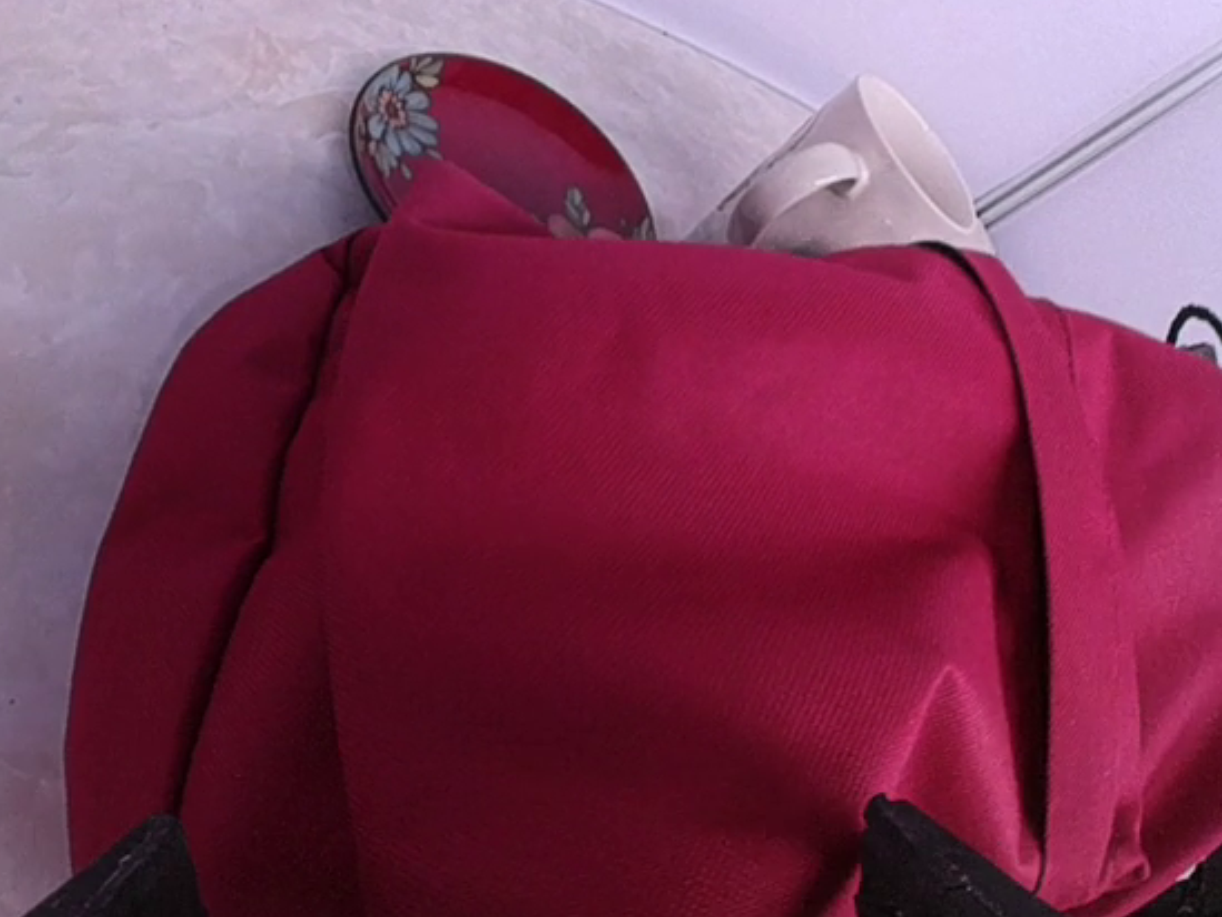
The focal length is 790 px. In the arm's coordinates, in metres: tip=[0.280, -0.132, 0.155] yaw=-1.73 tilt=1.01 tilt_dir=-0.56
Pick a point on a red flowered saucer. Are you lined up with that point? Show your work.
Red flowered saucer: at (475, 114)
Spot straight below the gripper: (268, 830)
Error right in the picture ≈ 0.058 m
Error up in the picture ≈ 0.314 m
Picture right, in the arm's axes = (cos(yaw), sin(yaw)) = (cos(-1.73), sin(-1.73)) = (-0.159, -0.987)
Picture up, in the arm's axes = (-sin(yaw), cos(yaw)) = (0.987, -0.159)
Move = error right × picture right + error up × picture up = 0.058 × (-0.159, -0.987) + 0.314 × (0.987, -0.159) = (0.301, -0.107) m
Target = tip + move = (0.280, -0.132) + (0.301, -0.107) = (0.581, -0.239) m
Length of the move = √(0.301² + (-0.107)²) = 0.319 m
Lined up (within 0.02 m)? 0.319 ≥ 0.02, so no
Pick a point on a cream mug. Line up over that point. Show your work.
Cream mug: at (864, 176)
Spot straight below the gripper: (268, 830)
Error right in the picture ≈ 0.190 m
Error up in the picture ≈ 0.248 m
Picture right, in the arm's axes = (cos(yaw), sin(yaw)) = (cos(-1.73), sin(-1.73)) = (-0.159, -0.987)
Picture up, in the arm's axes = (-sin(yaw), cos(yaw)) = (0.987, -0.159)
Move = error right × picture right + error up × picture up = 0.190 × (-0.159, -0.987) + 0.248 × (0.987, -0.159) = (0.215, -0.227) m
Target = tip + move = (0.280, -0.132) + (0.215, -0.227) = (0.495, -0.359) m
Length of the move = √(0.215² + (-0.227)²) = 0.313 m
Lined up to begin with (within 0.02 m)? 0.313 ≥ 0.02, so no
